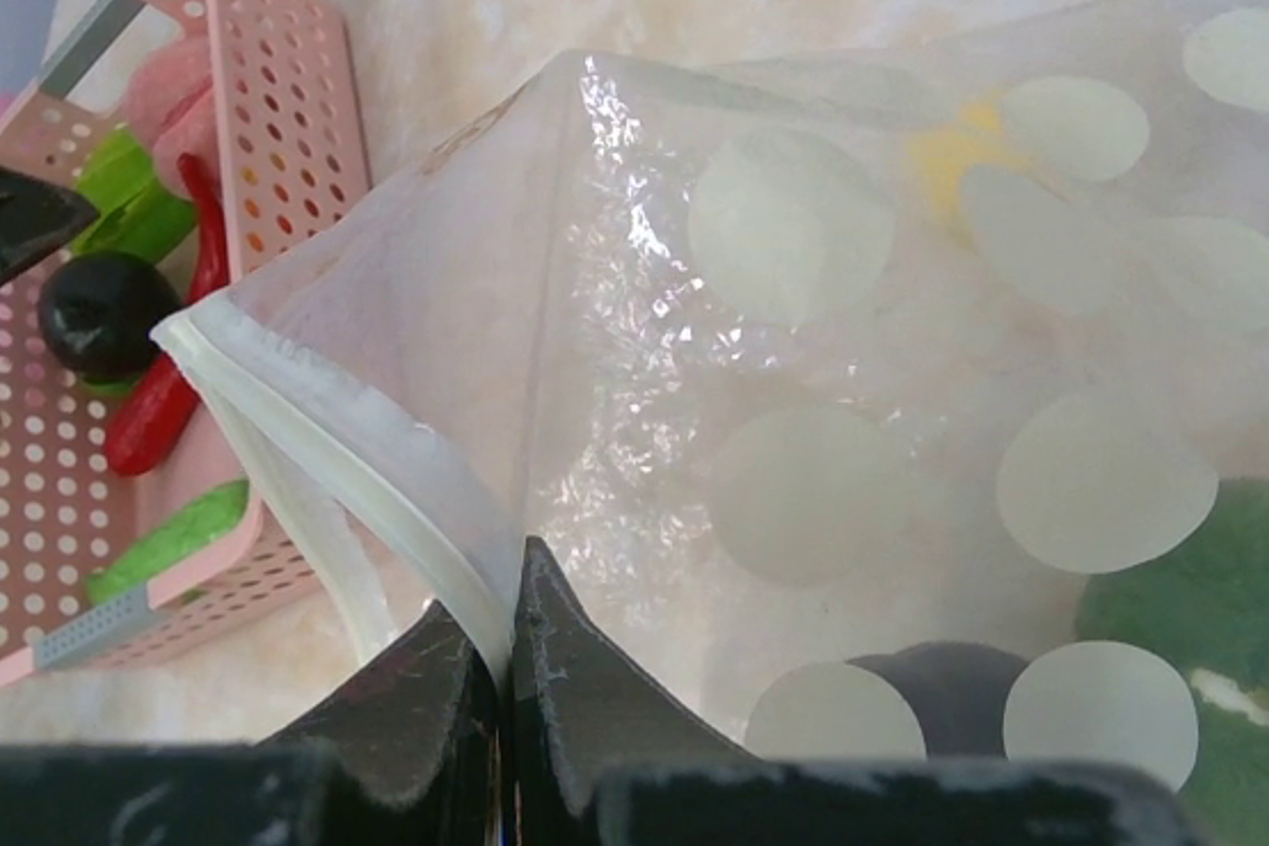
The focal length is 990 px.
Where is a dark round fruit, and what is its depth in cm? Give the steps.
Location: (108, 298)
Edges: (74, 371), (132, 257)
Size in pixels = sqrt((132 - 74)^2 + (371 - 257)^2) = 128 px
Actual size: about 6.2 cm
Distance = focal length * actual size / size in pixels = 990 * 6.2 / 128 = 48.0 cm
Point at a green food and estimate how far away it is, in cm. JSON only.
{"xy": [1265, 586], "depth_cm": 19.8}
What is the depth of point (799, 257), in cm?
27.4
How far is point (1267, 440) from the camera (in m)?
0.206
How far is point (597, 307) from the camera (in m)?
0.287
